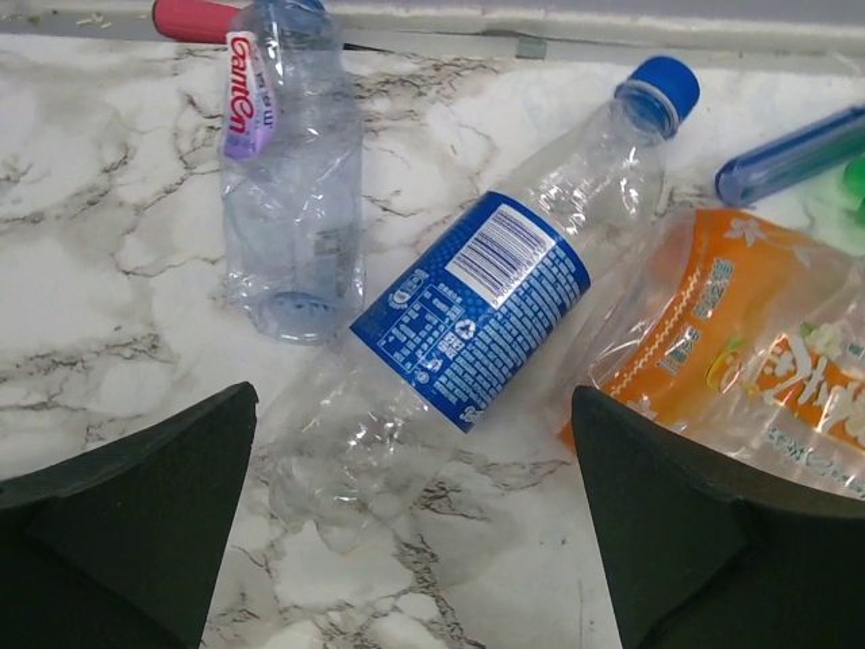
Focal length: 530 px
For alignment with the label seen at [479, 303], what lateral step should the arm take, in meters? Approximately 0.022m to the right.
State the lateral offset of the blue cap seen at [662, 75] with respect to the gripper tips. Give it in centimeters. Close to 9.9cm to the right.
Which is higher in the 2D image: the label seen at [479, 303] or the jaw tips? The label seen at [479, 303] is higher in the 2D image.
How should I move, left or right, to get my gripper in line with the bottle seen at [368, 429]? Left, no doubt.
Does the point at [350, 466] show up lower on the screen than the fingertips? Yes.
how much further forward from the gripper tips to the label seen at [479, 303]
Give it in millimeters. 47mm forward.
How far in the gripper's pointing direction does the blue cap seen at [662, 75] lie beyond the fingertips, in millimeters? About 136mm.
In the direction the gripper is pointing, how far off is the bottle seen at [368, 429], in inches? 1.2in ahead.
